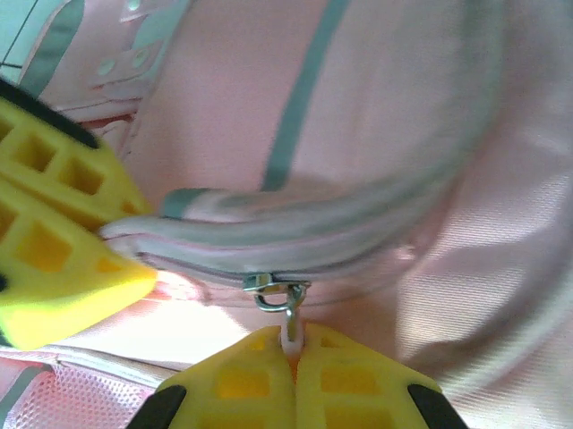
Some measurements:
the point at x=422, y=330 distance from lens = 8.4 cm
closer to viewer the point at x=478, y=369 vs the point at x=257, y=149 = The point at x=478, y=369
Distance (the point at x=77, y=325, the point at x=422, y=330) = 9.3 cm
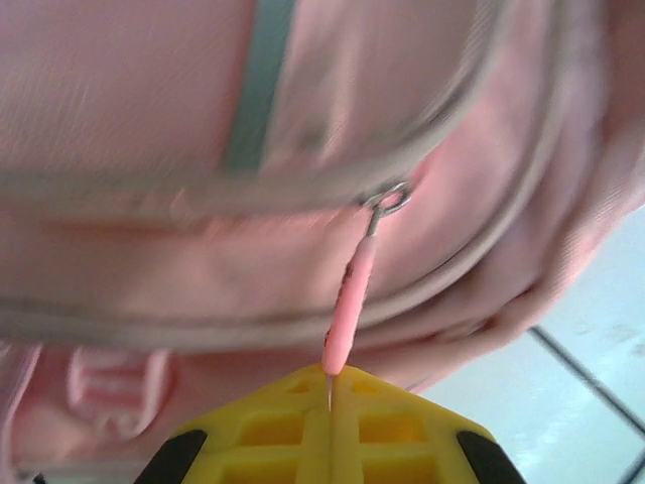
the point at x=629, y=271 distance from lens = 18.4 cm
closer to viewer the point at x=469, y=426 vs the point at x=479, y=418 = The point at x=469, y=426
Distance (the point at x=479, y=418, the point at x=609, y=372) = 6.1 cm
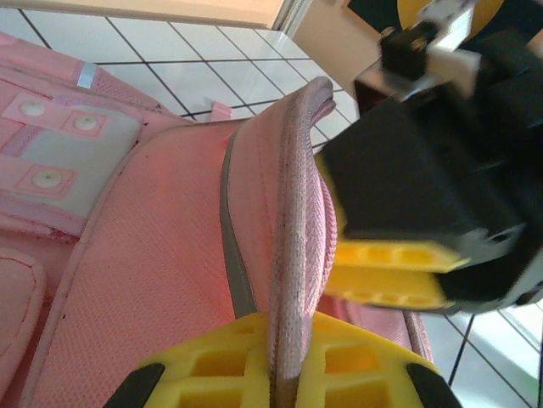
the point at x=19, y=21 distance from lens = 36.6 cm
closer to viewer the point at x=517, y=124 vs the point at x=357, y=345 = The point at x=357, y=345
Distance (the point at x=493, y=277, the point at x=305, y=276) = 10.1 cm
